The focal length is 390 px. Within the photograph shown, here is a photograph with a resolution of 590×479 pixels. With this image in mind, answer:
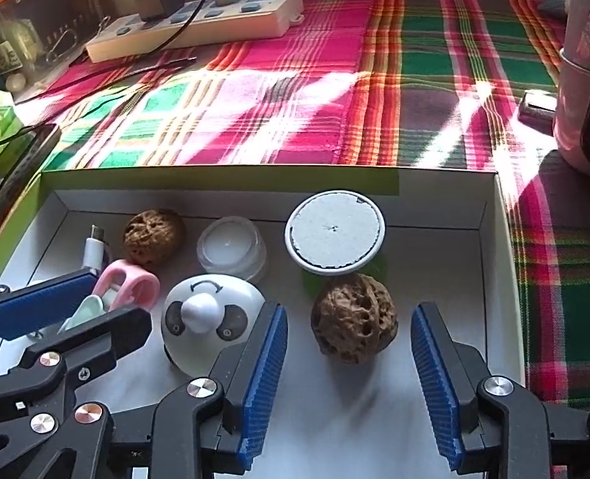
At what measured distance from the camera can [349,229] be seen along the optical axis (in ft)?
0.422

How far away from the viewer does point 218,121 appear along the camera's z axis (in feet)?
0.786

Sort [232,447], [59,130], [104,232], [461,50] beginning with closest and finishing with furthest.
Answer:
[232,447]
[104,232]
[461,50]
[59,130]

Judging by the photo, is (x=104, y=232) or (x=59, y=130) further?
(x=59, y=130)

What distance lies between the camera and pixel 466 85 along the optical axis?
0.221 meters

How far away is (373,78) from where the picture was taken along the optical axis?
0.784 feet

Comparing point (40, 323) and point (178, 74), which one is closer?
point (40, 323)

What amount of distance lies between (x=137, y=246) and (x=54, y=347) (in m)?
0.061

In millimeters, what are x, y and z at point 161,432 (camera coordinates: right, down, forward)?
(-28, 39, 68)

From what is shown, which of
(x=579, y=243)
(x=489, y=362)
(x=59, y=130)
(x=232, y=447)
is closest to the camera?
(x=232, y=447)

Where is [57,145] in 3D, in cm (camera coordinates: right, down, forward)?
(-20.3, -7.4, 27.7)

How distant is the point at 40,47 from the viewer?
406mm

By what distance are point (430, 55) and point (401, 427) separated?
24.7 cm

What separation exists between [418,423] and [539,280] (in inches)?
2.99

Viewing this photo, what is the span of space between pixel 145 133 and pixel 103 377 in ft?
0.556

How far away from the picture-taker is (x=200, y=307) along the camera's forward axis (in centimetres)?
13.3

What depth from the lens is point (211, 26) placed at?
31.4cm

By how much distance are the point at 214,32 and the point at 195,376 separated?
0.303 m

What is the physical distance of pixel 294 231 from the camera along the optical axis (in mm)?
133

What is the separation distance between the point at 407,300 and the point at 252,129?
14.2 centimetres

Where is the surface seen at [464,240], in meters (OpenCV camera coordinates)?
(0.070, 0.001, 0.151)

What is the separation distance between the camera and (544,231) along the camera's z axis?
0.482 feet

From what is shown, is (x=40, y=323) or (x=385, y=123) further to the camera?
(x=385, y=123)
